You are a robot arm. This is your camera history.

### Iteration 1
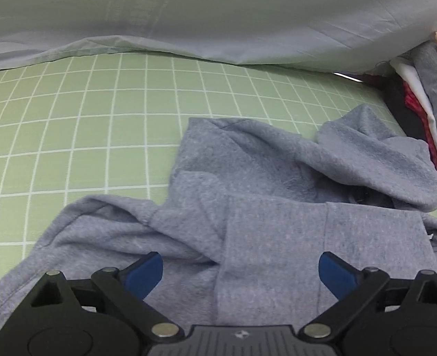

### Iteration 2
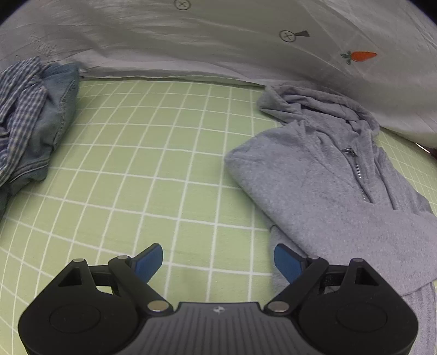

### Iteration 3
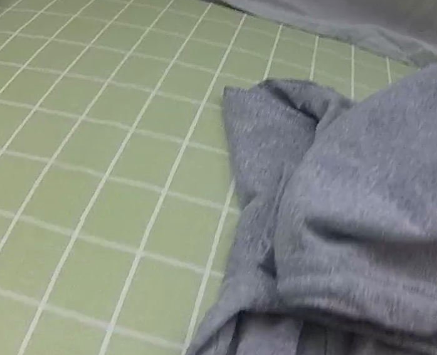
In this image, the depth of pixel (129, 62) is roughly 37 cm.
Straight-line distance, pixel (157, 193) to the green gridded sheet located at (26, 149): 10 cm.
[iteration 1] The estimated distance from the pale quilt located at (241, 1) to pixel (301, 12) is 9 cm.
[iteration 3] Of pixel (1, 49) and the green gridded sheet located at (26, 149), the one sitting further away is pixel (1, 49).
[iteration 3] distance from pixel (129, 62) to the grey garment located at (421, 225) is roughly 26 cm
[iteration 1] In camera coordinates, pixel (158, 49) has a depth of 34 cm.
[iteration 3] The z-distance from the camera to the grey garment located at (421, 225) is 22 cm.
